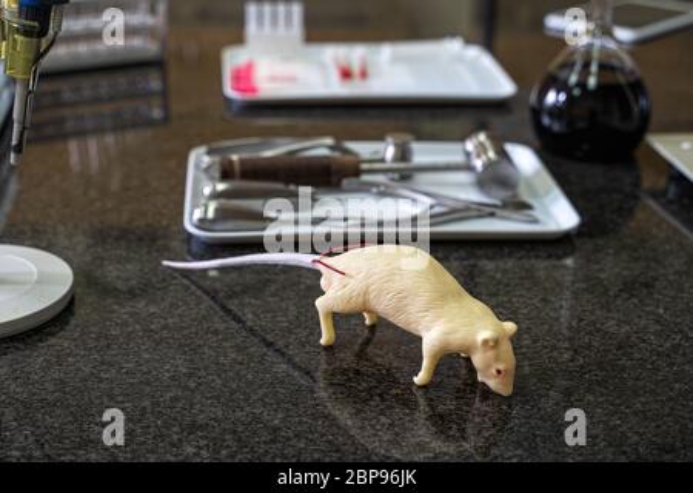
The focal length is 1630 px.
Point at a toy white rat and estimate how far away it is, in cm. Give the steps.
Pixel: (404, 304)
Opposite edges: (164, 264), (512, 347)
Apparent span = √((512 - 164)² + (347 - 264)²) = 358 px
Actual span ≈ 22.5 cm
Distance from the camera = focal length · actual span / apparent span = 1630 · 22.5 / 358 = 102.4 cm
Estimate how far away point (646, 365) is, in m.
1.060
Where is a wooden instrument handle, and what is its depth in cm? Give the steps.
Pixel: (291, 168)
Opposite edges: (220, 168), (359, 170)
Apparent span = √((359 - 220)² + (170 - 168)²) = 139 px
Actual span ≈ 10.8 cm
Distance from the camera = focal length · actual span / apparent span = 1630 · 10.8 / 139 = 126.6 cm
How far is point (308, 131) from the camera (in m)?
1.459
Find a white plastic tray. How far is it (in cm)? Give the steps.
Pixel: (442, 184)
Opposite edges: (187, 193), (572, 205)
Apparent span = √((572 - 187)² + (205 - 193)²) = 385 px
Actual span ≈ 30.4 cm
Distance from the camera = focal length · actual span / apparent span = 1630 · 30.4 / 385 = 128.7 cm
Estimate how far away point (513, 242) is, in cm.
122.0
